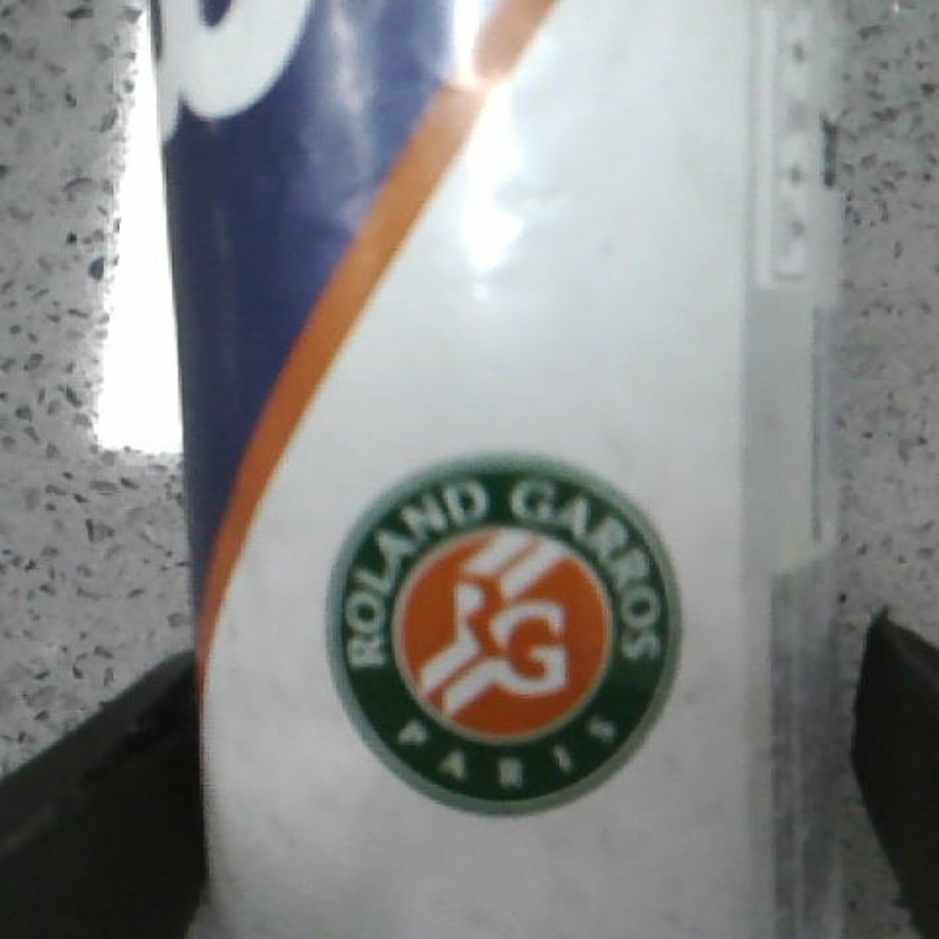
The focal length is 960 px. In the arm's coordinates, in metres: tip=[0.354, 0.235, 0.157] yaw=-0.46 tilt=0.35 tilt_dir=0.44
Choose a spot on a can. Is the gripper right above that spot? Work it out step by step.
Can: at (503, 259)
Spot straight below the gripper: (546, 711)
Error right in the image ≈ -0.010 m
Error up in the image ≈ 0.050 m
Image right, in the arm's axes = (cos(yaw), sin(yaw)) = (cos(-0.46), sin(-0.46)) = (0.896, -0.444)
Image up, in the arm's axes = (-sin(yaw), cos(yaw)) = (0.444, 0.896)
Move = error right × image right + error up × image up = -0.010 × (0.896, -0.444) + 0.050 × (0.444, 0.896) = (0.013, 0.049) m
New position = tip + move = (0.354, 0.235) + (0.013, 0.049) = (0.367, 0.284) m
Distance to move = √(0.013² + 0.049²) = 0.051 m
Lined up (within 0.02 m)? 0.051 ≥ 0.02, so no
